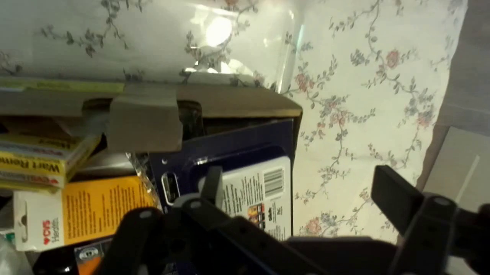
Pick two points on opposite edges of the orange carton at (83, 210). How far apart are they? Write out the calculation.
True span ≈ 4.6 cm
Endpoints: (79, 182), (88, 240)
Span in pixels = √((88 - 79)² + (240 - 182)²) = 59 px
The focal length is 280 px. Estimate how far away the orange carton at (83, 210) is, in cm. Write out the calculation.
Depth = focal length × true span / span in pixels = 280 × 4.6 / 59 = 21.8 cm
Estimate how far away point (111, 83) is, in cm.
27.0
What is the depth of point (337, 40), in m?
0.350
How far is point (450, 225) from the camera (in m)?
0.093
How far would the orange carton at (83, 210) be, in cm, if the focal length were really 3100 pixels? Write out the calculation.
Depth = focal length × true span / span in pixels = 3100 × 4.6 / 59 = 241.7 cm
